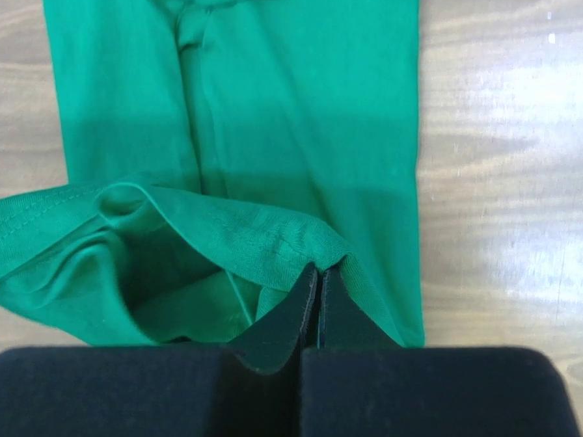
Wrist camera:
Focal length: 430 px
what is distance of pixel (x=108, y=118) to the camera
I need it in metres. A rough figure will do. 0.29
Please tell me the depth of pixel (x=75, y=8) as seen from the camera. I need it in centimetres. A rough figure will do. 28
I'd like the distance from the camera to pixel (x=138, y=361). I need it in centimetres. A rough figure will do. 4
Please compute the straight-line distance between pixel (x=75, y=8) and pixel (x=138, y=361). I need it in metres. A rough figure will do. 0.31
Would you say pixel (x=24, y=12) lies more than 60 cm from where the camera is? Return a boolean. false
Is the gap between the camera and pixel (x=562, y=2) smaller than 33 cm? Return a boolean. true
